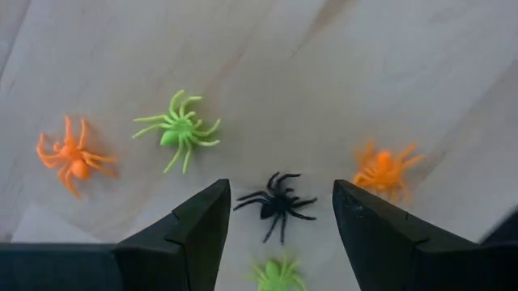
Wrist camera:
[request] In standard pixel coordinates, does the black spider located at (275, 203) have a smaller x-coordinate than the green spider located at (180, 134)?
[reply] no
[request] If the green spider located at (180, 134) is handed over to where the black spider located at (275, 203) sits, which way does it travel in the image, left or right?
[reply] right
